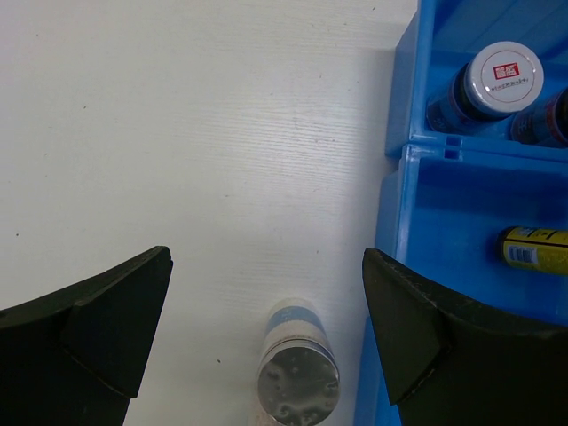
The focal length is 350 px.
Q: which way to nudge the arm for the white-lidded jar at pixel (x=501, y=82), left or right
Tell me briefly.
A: My answer: right.
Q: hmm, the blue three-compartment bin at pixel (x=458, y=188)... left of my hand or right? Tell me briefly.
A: From what I can see, right.
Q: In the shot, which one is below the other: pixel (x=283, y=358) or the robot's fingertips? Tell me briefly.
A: In the shot, pixel (x=283, y=358) is below the robot's fingertips.
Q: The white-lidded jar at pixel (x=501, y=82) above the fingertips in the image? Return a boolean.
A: True.
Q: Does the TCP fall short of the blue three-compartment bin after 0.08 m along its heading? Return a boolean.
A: True
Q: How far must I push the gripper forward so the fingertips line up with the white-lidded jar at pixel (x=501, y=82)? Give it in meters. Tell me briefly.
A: Around 0.187 m to go.
